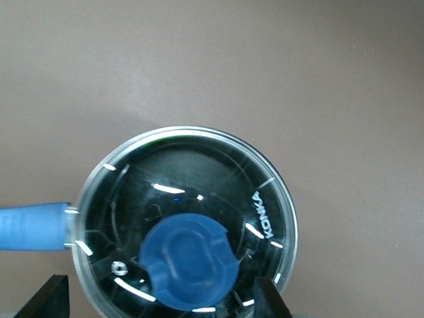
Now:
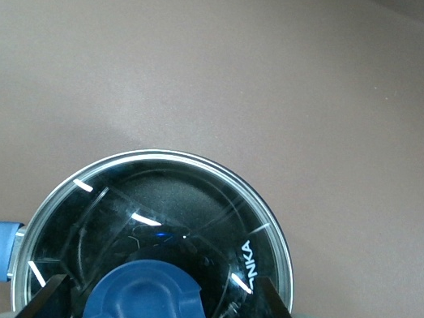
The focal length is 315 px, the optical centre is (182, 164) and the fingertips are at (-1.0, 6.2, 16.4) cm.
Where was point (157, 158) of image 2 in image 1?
[173, 135]
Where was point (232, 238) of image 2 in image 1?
[242, 194]
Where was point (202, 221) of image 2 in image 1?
[214, 183]
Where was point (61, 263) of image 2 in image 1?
[100, 232]
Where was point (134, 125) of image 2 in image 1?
[144, 107]
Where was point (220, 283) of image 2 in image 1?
[238, 229]
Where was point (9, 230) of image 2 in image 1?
[60, 209]
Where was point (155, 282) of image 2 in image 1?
[190, 230]
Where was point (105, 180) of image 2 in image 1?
[128, 159]
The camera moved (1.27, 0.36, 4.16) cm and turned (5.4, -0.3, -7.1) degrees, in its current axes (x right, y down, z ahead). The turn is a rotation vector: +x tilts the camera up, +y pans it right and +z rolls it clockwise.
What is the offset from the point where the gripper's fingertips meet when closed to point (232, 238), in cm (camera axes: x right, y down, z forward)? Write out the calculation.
In image 1: (242, 194)
Lens distortion: small
Without the rotation = (242, 194) rotated by (-5.4, 0.3, 7.1) degrees = (239, 232)
Parallax in x = 239 - 232 = 7 px, too small to triangulate
Estimated depth: about 21.8 cm
Right of the camera = (x - centre x) * depth / focal length = (232 - 182) * 21.8 / 315 = 3.5 cm
Down from the camera = (y - centre y) * depth / focal length = (238 - 164) * 21.8 / 315 = 5.1 cm
From the fingertips = (right, down, depth) - fingertips = (3.5, 5.1, 21.8) - (-1.0, 6.2, 16.4) = (4.5, -1.1, 5.4) cm
Is that point where the fingertips would close? no
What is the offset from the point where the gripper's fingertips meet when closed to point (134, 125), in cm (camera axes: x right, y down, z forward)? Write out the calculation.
In image 1: (144, 107)
Lens distortion: small
Without the rotation = (144, 107) rotated by (-5.4, 0.3, 7.1) degrees = (152, 133)
Parallax in x = 152 - 134 = 18 px
Pixels from centre = 152 - 182 = -30 px
Depth = (focal length * move right - pixels from centre * move ahead) / parallax = (315 * 1.27 - (-30) * 4.16) / 18 = (400.05 - (-124.8)) / 18 = 524.85 / 18 = 29.2 cm
Right of the camera = (x - centre x) * depth / focal length = (134 - 182) * 29.2 / 315 = -4.4 cm
Down from the camera = (y - centre y) * depth / focal length = (125 - 164) * 29.2 / 315 = -3.6 cm
From the fingertips = (right, down, depth) - fingertips = (-4.4, -3.6, 29.2) - (-1.0, 6.2, 16.4) = (-3.4, -9.8, 12.8) cm
Is that point where the fingertips would close? no
